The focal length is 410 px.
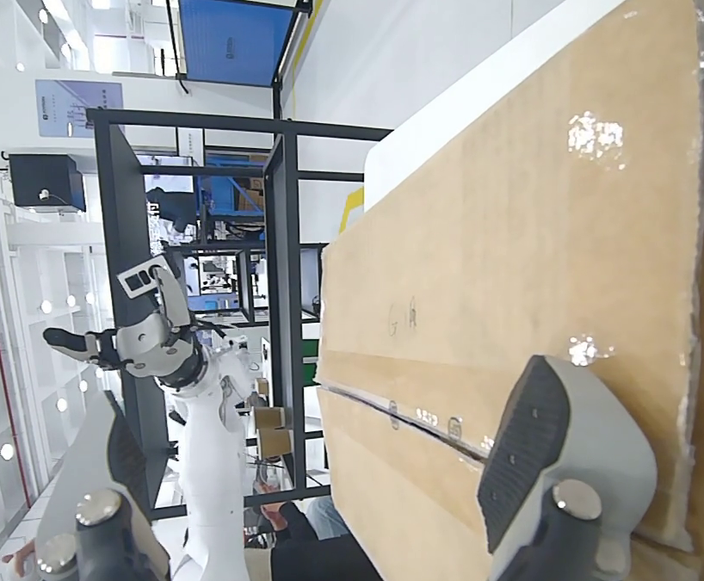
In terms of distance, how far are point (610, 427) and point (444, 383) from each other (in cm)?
9.2

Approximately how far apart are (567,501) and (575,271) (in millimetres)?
59

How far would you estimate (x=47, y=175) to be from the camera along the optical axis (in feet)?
9.782

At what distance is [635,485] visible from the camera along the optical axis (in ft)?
0.236

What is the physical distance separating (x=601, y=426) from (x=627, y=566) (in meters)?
0.024

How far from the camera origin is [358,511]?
272mm

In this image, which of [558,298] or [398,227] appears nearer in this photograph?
[558,298]

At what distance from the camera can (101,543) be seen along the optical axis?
64 mm

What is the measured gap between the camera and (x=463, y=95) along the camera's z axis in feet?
1.515

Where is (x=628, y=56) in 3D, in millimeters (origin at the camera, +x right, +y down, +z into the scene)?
(60, -51, 94)

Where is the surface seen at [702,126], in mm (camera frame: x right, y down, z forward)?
(65, -31, 79)

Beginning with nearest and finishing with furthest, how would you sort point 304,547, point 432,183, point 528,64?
point 432,183 → point 528,64 → point 304,547

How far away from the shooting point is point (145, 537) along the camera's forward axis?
0.071 metres

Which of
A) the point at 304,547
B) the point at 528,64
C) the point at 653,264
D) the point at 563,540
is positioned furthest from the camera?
the point at 304,547

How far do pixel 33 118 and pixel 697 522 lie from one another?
3.807 m

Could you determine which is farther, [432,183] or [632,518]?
[432,183]

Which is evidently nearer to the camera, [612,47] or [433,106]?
[612,47]

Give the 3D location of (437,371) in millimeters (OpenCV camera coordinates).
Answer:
(35, 36, 173)

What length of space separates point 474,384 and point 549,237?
60 mm

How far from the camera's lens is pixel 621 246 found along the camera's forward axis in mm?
94

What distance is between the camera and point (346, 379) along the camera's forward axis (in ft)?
0.957

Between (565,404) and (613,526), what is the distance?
0.91 inches

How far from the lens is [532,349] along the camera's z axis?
12.0 centimetres
